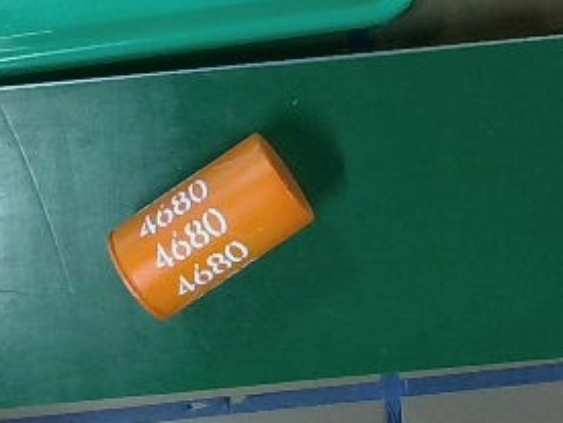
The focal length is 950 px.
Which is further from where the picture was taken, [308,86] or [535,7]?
[535,7]

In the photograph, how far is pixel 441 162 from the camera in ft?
1.405

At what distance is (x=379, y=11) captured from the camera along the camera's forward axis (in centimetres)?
45.9

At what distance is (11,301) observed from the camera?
44.6 cm

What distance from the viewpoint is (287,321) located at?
1.456 ft

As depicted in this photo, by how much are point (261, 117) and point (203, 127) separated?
0.026 meters

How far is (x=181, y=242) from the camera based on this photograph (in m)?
0.411

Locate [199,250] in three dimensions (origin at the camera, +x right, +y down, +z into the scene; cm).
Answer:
(-3.5, 1.6, 41.1)

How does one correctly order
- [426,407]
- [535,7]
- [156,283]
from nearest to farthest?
[156,283], [535,7], [426,407]

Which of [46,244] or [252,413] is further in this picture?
[252,413]

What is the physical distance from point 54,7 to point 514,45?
0.234m

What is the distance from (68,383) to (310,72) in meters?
0.182

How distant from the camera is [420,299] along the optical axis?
0.440 meters

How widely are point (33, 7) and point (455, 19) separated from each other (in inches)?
8.57

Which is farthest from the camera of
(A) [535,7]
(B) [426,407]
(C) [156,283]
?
(B) [426,407]

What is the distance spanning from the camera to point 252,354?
0.447 metres

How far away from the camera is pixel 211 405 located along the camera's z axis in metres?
0.525

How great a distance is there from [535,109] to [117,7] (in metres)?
0.217

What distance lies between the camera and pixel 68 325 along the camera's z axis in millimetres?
447

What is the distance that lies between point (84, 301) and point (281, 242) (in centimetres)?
9.7

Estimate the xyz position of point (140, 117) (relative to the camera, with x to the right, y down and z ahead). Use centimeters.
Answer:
(-6.4, -4.3, 42.9)

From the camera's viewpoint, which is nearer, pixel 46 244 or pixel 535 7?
pixel 46 244

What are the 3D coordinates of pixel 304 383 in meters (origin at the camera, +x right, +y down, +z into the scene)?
(0.012, 0.092, 0.519)
